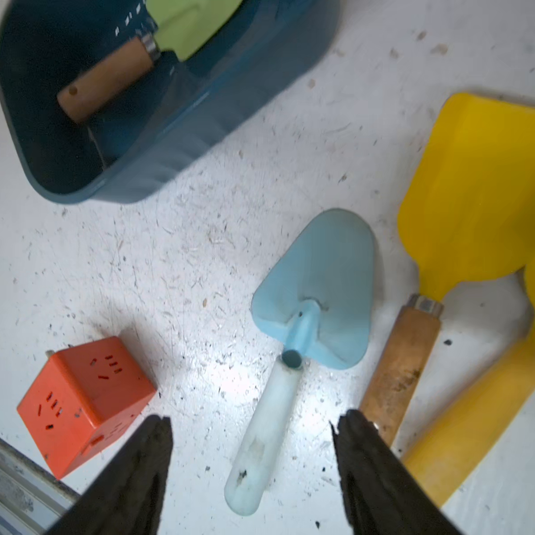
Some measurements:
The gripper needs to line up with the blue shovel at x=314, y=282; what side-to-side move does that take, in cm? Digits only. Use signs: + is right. 4.1
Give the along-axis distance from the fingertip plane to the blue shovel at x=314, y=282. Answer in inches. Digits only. 4.0
